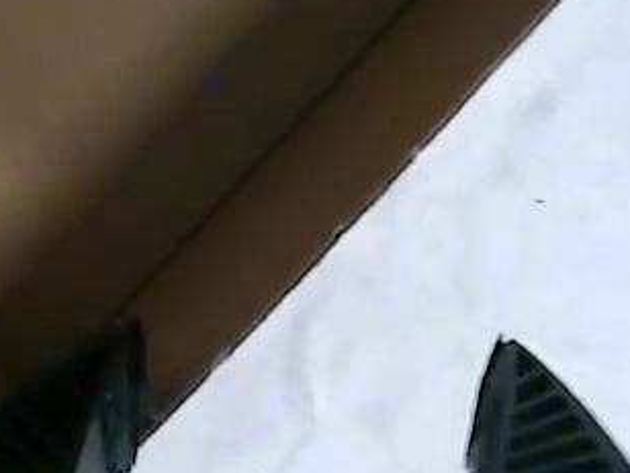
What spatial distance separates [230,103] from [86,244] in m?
0.036

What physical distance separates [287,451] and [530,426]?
0.246 ft

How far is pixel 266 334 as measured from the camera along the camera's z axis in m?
0.173

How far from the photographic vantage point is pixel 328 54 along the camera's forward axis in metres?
0.169

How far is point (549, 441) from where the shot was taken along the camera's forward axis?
0.107m

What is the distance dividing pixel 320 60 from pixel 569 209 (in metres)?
0.059

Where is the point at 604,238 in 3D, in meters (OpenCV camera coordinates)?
(0.057, 0.001, 0.190)

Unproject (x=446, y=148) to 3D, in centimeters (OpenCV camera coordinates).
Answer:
(2.5, -1.7, 17.8)

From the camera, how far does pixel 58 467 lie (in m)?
0.103

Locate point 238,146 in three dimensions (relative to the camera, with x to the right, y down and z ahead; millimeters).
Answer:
(-14, -16, 166)

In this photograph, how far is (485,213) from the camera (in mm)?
182

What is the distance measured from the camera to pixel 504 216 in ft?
0.601

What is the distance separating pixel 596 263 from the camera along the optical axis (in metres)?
0.190

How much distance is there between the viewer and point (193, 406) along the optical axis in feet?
0.559

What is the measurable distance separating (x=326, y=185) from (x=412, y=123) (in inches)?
0.62

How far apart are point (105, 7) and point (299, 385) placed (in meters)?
0.078

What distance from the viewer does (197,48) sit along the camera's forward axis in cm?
16.3

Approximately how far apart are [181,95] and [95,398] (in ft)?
0.215
